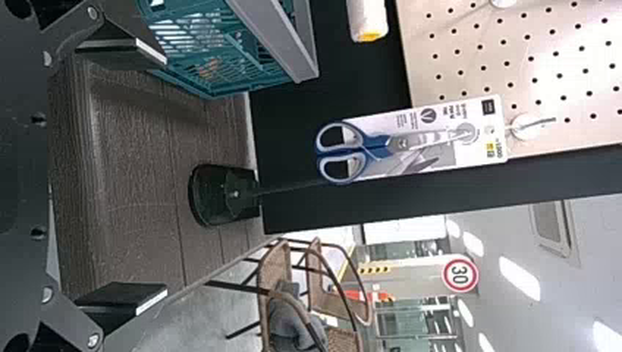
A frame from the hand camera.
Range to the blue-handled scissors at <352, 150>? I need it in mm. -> 485 mm
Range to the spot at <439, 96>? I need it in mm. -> 566 mm
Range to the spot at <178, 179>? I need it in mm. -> 432 mm
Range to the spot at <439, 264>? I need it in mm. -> 3166 mm
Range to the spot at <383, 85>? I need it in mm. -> 644 mm
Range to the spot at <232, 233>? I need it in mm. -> 558 mm
